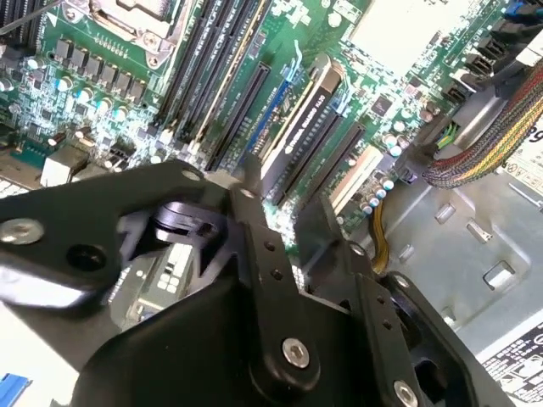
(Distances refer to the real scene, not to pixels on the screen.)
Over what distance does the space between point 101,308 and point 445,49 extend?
0.824 feet

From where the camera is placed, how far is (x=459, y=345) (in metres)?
0.10

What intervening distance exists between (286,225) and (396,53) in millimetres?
155

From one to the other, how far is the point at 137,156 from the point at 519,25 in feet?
0.90

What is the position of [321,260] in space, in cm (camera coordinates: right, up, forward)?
(1.9, -2.1, 12.1)

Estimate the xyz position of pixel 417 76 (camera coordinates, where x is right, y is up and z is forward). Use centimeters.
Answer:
(10.2, 8.8, 23.2)

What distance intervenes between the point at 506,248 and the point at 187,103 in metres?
0.21

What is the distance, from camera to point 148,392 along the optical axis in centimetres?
5.2

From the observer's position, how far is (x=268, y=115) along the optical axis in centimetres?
24.5

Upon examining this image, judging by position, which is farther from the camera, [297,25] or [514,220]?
[297,25]

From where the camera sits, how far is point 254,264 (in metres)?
0.08

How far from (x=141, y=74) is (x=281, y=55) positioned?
0.320 feet

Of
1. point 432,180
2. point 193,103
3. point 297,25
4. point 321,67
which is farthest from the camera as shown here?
point 193,103

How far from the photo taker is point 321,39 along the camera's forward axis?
220 millimetres

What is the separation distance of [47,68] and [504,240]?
304mm

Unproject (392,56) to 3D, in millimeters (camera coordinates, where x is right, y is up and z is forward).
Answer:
(81, 98, 222)

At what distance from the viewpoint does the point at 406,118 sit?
9.69 inches

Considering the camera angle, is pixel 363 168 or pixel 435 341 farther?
pixel 363 168

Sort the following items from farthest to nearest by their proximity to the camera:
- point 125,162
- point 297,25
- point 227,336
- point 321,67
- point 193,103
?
1. point 125,162
2. point 193,103
3. point 297,25
4. point 321,67
5. point 227,336

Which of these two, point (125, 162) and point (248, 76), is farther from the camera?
point (125, 162)

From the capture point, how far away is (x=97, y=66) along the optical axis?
0.22m

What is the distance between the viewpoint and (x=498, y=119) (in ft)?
0.58

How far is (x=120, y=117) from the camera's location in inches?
9.50
